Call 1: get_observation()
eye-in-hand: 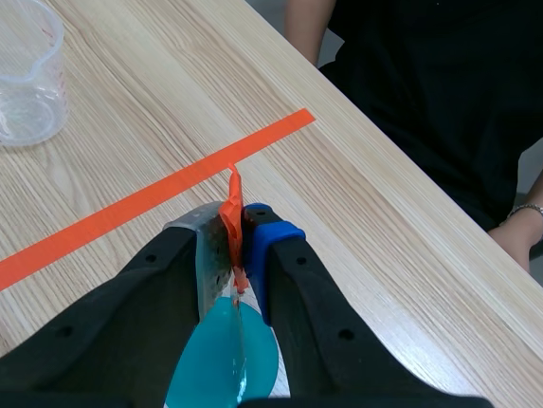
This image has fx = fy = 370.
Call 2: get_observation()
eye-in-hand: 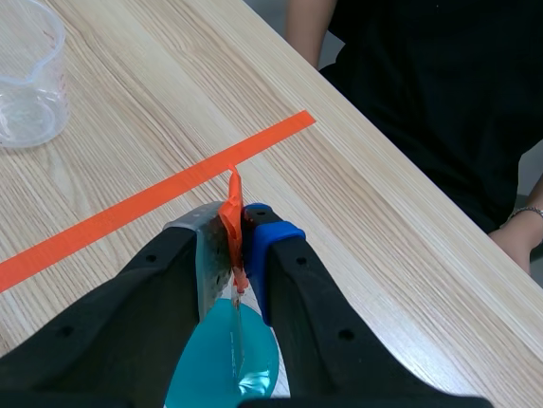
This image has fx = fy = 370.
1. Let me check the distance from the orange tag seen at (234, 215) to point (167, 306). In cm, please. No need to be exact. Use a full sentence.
distance from the orange tag seen at (234, 215) to point (167, 306) is roughly 4 cm
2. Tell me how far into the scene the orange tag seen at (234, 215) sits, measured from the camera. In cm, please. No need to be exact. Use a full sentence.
From the look of it, the orange tag seen at (234, 215) is 12 cm from the camera.
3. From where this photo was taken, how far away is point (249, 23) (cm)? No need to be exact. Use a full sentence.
Point (249, 23) is at a depth of 47 cm.
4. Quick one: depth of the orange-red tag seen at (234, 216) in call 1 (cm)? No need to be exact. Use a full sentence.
In camera coordinates, the orange-red tag seen at (234, 216) in call 1 has a depth of 12 cm.
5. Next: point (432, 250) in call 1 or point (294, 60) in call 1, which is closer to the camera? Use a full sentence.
Of point (432, 250) in call 1 and point (294, 60) in call 1, the shallower in depth is point (432, 250) in call 1.
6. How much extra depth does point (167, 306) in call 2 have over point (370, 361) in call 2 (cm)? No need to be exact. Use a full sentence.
The additional distance from the camera to point (167, 306) in call 2, beyond point (370, 361) in call 2, is 3 cm.
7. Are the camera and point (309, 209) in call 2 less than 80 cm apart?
Yes
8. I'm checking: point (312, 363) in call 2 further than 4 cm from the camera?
Yes
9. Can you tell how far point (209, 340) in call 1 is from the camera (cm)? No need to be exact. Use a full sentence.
Point (209, 340) in call 1 sits 24 cm from the camera.
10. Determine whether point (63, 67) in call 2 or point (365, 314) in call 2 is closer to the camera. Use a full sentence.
The nearer to the camera, of point (63, 67) in call 2 and point (365, 314) in call 2, is point (63, 67) in call 2.
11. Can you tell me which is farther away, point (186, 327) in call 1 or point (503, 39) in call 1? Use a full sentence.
Between point (186, 327) in call 1 and point (503, 39) in call 1, the more distant from the lens is point (503, 39) in call 1.
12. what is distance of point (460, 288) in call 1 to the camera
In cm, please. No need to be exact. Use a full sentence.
Point (460, 288) in call 1 is at a depth of 35 cm.
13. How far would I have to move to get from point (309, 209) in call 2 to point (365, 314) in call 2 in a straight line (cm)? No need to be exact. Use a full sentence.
As the crow flies, point (309, 209) in call 2 to point (365, 314) in call 2 is 11 cm.
